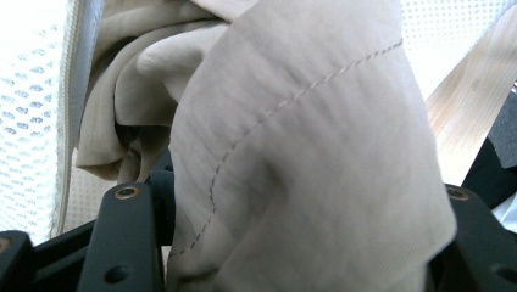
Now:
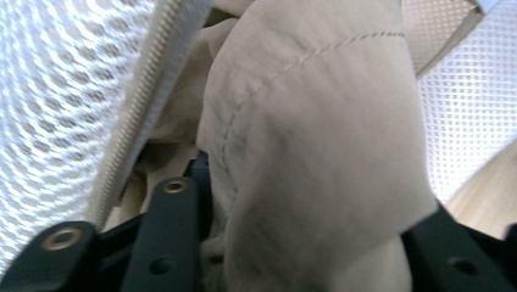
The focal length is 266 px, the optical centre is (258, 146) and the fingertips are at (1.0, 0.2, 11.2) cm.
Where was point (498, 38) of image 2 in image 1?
out of view
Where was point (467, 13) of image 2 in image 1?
out of view
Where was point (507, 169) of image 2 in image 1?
[468, 94]
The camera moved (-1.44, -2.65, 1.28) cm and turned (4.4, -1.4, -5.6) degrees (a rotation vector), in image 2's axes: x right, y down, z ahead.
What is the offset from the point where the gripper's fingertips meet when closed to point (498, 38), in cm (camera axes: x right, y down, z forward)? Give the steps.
Match in image 1: out of view, so can't triangulate
Depth by eye ≈ 16.1 cm
Right of the camera = (x − centre x) × depth ÷ focal length = (498 − 258) × 16.1 ÷ 266 = 14.5 cm
Down from the camera = (y − centre y) × depth ÷ focal length = (38 − 146) × 16.1 ÷ 266 = -6.5 cm
Offset = (right, down, depth) − fingertips = (14.5, -6.5, 16.1) − (1.0, 0.2, 11.2) = (13.5, -6.7, 4.9) cm
Between the fingers? no
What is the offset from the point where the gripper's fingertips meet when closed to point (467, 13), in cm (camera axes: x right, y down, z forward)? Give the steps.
Match in image 1: out of view, so can't triangulate
Depth by eye ≈ 16.0 cm
Right of the camera ≈ 12.7 cm
Down from the camera ≈ -8.1 cm
Offset = (right, down, depth) − fingertips = (12.7, -8.1, 16.0) − (1.0, 0.2, 11.2) = (11.7, -8.3, 4.8) cm
Between the fingers? no
